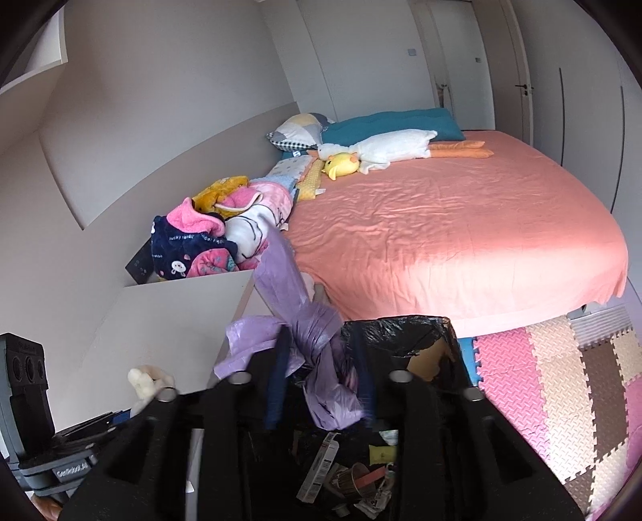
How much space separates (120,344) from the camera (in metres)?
0.371

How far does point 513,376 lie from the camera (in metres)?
0.717

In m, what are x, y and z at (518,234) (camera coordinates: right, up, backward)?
(0.684, 0.123, -0.648)

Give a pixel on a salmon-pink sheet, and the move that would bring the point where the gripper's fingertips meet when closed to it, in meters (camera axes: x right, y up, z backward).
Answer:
[461, 232], offset (0.483, 0.166, -0.622)

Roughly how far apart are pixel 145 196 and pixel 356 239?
768mm

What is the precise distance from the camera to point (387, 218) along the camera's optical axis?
0.924m

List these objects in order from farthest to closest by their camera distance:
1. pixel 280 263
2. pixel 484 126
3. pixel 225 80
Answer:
pixel 484 126 > pixel 225 80 > pixel 280 263

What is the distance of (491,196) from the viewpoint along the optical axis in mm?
832

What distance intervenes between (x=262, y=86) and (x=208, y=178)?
3.914 feet

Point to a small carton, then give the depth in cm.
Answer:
(321, 469), 34.9 cm

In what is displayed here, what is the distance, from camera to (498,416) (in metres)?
0.050

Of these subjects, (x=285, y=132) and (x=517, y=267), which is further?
(x=285, y=132)

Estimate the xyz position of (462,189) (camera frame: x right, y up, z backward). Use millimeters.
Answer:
(628, 358, -930)

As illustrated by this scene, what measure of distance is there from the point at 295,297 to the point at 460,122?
4194mm

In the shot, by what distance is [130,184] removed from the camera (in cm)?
58.4

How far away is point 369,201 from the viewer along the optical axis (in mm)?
1053

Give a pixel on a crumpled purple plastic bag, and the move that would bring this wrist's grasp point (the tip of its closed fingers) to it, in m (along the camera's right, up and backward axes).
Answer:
(316,341), offset (-0.003, 0.003, 0.015)

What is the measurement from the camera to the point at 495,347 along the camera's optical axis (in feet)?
2.749

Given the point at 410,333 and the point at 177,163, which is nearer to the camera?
the point at 410,333

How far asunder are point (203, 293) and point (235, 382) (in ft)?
1.269
